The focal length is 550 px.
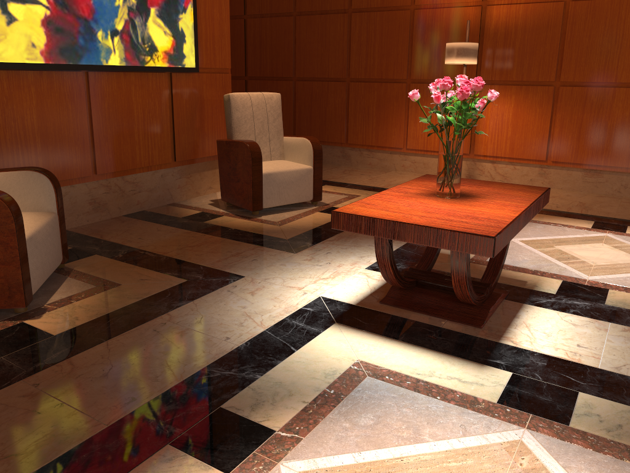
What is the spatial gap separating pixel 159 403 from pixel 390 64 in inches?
208

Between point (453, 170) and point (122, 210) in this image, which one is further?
point (122, 210)

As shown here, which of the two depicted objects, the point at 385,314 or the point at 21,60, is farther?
the point at 21,60

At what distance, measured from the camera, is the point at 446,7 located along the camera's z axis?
5.93 meters

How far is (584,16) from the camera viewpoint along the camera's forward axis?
523cm

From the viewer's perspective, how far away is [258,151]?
4346 millimetres

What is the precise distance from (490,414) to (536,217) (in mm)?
2999

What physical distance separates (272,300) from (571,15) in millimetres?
4379

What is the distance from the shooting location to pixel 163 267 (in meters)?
3.24

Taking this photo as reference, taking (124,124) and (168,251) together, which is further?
(124,124)

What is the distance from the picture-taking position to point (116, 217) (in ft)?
14.2

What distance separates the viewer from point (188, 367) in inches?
84.2

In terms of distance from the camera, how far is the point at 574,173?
560 centimetres

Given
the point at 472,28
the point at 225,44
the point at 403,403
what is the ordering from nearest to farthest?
1. the point at 403,403
2. the point at 225,44
3. the point at 472,28

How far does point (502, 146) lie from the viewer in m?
5.88

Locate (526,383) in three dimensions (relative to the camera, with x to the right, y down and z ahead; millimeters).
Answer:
(802, 638, 2063)

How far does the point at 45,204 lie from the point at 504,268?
2695 millimetres

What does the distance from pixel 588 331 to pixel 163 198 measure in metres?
3.49

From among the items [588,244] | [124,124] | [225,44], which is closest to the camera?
[588,244]

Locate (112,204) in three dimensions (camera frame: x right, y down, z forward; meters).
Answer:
(-1.60, -0.08, 4.31)

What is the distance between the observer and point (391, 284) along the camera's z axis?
274 centimetres

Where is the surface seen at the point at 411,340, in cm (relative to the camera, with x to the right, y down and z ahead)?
(42, 55, 239)

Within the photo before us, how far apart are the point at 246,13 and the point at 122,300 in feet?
18.2
